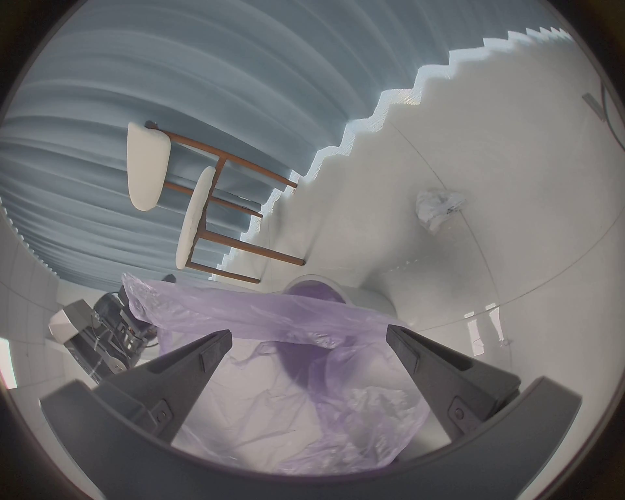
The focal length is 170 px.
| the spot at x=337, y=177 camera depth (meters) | 0.65 |
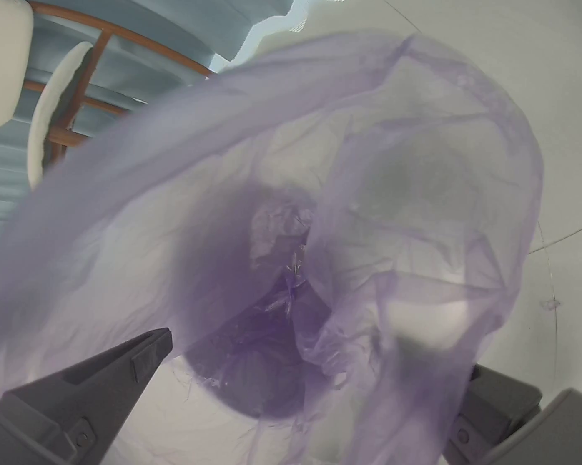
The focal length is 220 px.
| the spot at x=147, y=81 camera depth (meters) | 0.57 |
